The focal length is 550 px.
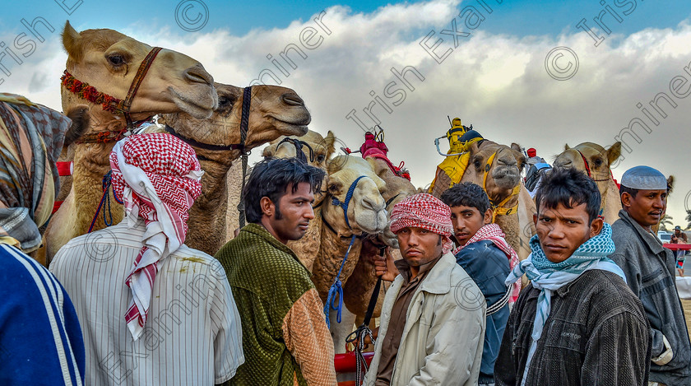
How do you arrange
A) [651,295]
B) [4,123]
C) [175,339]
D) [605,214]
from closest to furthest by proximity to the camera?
[4,123]
[175,339]
[651,295]
[605,214]

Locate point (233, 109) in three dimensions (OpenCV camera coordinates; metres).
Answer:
(-0.82, -0.61, 4.02)

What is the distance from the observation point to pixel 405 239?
3123mm

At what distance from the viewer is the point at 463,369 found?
263 centimetres

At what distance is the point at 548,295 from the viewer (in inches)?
92.7

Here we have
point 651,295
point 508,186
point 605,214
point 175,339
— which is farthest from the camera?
point 605,214

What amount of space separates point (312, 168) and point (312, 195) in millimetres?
150

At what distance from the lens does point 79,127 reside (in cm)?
289

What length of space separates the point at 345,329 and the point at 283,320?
393 centimetres

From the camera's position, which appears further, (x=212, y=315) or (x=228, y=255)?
(x=228, y=255)

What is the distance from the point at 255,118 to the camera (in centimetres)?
402

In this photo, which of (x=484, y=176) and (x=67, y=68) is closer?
(x=67, y=68)

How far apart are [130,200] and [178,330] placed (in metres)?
0.50

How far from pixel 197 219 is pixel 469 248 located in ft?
6.46

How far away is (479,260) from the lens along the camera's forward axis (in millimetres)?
3271

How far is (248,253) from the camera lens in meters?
2.33

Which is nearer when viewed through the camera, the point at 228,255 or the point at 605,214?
the point at 228,255

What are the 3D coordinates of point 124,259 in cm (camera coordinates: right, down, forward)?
(-79, 24, 198)

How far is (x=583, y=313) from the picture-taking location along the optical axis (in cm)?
215

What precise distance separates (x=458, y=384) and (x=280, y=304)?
104 centimetres

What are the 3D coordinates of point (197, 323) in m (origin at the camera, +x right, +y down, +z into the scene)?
(-0.53, 0.47, 2.00)

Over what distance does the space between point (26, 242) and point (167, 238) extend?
25.6 inches

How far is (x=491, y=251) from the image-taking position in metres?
3.33
